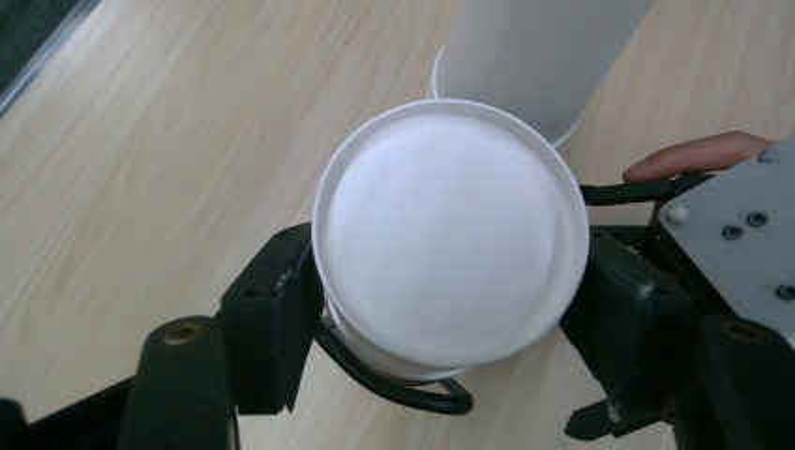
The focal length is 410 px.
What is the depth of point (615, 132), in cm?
31.3
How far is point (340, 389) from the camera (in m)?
0.260
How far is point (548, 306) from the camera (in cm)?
7.7
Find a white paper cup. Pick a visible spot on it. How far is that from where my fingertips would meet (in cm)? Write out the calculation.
Where the fingertips would meet: pixel (432, 252), depth ≈ 11.4 cm
White paper cup: pixel (450, 222), depth ≈ 8.2 cm
Ahead = object depth - fingertip depth = 8.2 - 11.4 = -3.2 cm
Right of the fingertips ≈ 0.1 cm
Down from the fingertips ≈ -0.8 cm
Distance = √(ahead² + right² + down²) = √((-3.2)² + 0.1² + (-0.8)²) = 3.3 cm
